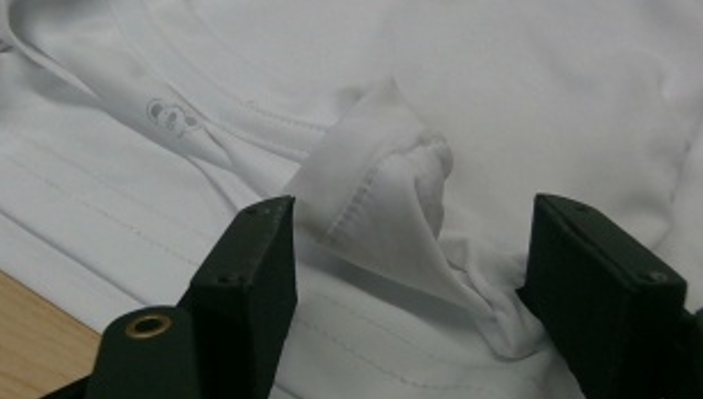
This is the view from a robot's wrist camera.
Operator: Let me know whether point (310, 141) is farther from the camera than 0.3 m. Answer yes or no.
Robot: no
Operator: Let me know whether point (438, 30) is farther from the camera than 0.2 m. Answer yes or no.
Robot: no
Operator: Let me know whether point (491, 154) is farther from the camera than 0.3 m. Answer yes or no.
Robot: no
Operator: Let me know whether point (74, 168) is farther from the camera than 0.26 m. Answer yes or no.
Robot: no
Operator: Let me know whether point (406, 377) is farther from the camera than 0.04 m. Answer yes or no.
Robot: yes
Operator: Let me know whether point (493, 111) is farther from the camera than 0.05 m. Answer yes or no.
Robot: yes
